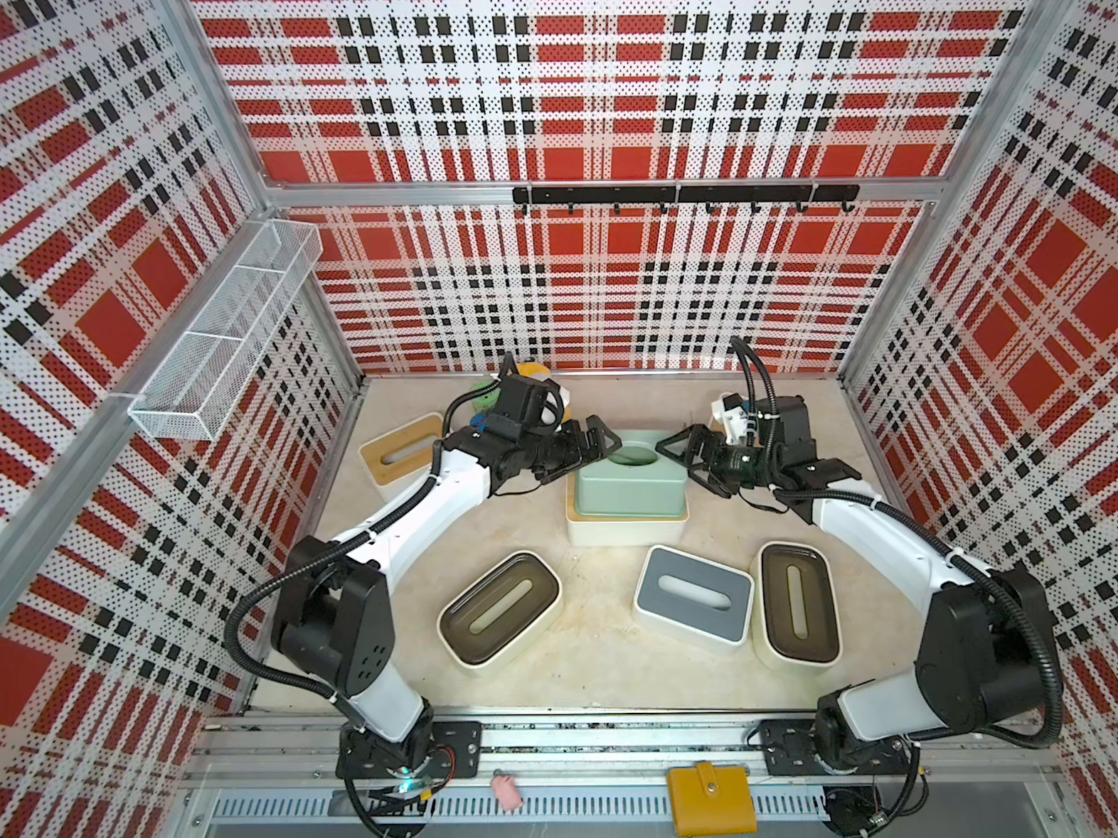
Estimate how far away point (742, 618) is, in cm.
81.3
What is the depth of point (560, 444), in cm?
74.7
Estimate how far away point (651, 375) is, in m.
1.308
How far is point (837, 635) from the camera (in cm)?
78.6
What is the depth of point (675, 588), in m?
0.868
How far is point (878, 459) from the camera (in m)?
1.139
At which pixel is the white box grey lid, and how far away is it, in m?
(680, 597), 0.874 m
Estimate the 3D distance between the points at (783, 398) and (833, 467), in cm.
11.7
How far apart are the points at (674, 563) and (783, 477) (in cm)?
30.1
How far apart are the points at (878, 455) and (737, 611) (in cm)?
56.7
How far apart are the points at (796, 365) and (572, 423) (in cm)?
74.8
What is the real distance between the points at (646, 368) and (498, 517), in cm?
53.7
